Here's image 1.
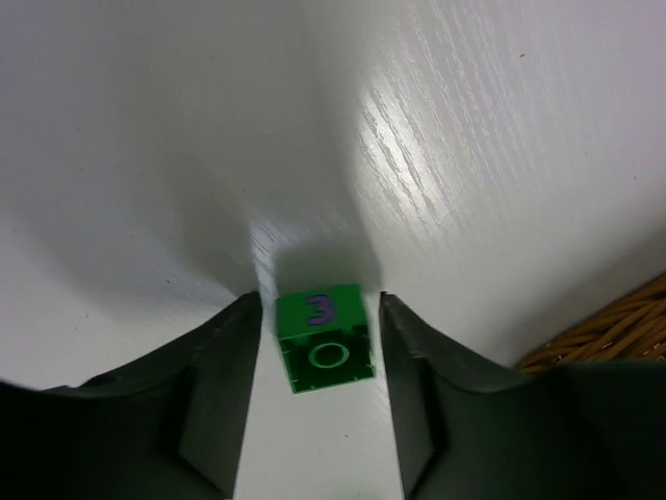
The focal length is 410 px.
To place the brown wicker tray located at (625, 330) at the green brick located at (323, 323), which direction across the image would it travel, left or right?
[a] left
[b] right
[a] left
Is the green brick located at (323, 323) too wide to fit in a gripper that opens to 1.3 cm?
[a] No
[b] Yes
[b] Yes
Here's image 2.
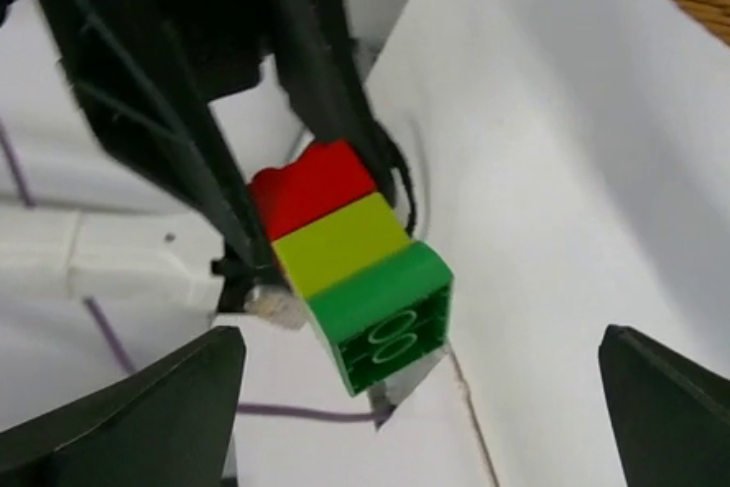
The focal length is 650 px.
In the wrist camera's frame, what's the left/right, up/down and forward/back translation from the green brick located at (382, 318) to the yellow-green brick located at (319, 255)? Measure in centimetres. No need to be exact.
2 cm to the left, 1 cm up and 2 cm forward
